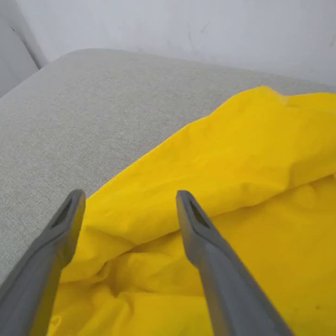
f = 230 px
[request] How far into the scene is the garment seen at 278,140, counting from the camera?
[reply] 190 millimetres.
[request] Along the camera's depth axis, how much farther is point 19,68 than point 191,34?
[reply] 386 millimetres.
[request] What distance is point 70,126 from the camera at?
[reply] 302 millimetres.
